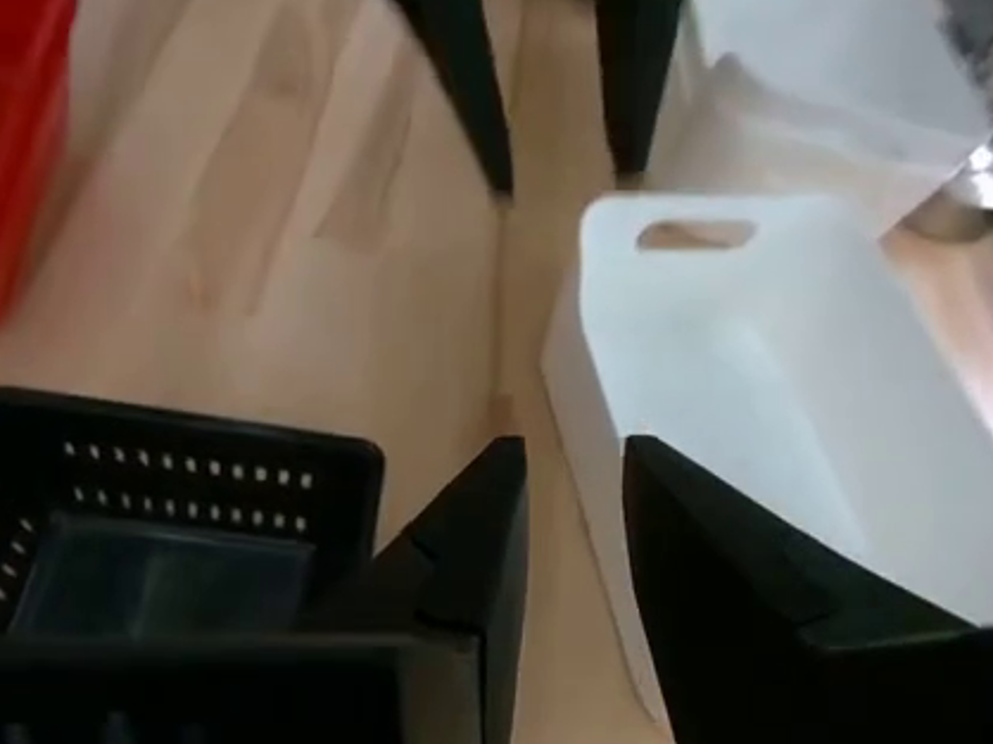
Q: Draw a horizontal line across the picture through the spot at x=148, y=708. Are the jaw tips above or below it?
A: above
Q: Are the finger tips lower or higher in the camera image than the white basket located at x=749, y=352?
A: lower
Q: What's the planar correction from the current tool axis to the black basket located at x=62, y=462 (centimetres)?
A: left: 14.4 cm, then down: 5.4 cm
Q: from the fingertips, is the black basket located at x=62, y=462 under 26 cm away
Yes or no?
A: yes
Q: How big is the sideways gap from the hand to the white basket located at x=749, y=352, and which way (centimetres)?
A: right: 10.0 cm
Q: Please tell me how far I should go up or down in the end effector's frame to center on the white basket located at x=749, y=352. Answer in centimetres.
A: down: 7.7 cm
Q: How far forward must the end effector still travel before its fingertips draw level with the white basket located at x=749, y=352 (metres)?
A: 0.257 m
